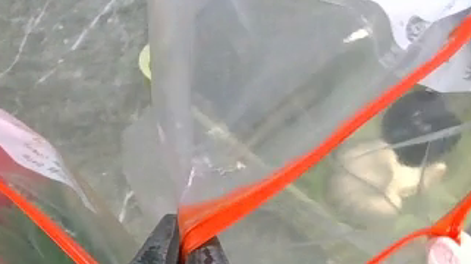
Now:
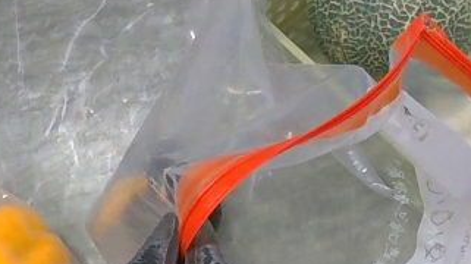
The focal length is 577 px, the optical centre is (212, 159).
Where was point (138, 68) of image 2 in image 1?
[52, 116]
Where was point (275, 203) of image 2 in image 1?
hidden
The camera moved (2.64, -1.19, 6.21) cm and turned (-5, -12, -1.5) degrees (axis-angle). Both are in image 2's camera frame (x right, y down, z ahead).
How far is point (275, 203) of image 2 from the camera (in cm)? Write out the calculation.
In image 1: hidden, so can't triangulate
Depth ≈ 41.6 cm
